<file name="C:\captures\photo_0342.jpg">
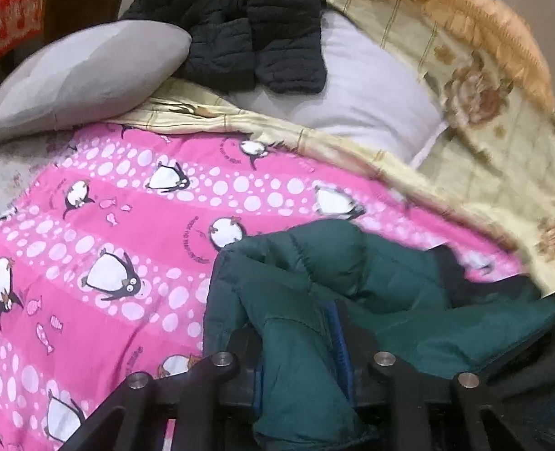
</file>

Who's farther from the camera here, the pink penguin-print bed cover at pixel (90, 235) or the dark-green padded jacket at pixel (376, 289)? pink penguin-print bed cover
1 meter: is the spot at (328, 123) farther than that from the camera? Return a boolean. False
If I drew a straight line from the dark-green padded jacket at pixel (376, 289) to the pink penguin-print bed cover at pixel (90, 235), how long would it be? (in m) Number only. 0.257
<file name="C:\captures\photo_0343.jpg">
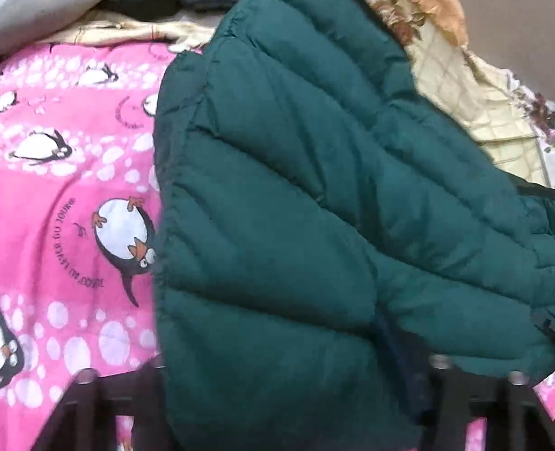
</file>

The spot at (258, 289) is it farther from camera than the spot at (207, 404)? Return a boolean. True
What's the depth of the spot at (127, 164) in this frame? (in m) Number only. 0.165
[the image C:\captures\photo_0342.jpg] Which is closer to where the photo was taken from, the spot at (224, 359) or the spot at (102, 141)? spot at (224, 359)
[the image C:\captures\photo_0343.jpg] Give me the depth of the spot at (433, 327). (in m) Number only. 0.120
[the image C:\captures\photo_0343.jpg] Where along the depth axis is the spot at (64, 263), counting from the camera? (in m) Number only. 0.118
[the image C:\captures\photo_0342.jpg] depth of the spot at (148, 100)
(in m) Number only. 0.368
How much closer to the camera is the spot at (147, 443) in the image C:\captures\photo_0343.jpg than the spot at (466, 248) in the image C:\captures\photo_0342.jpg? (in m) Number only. 0.238
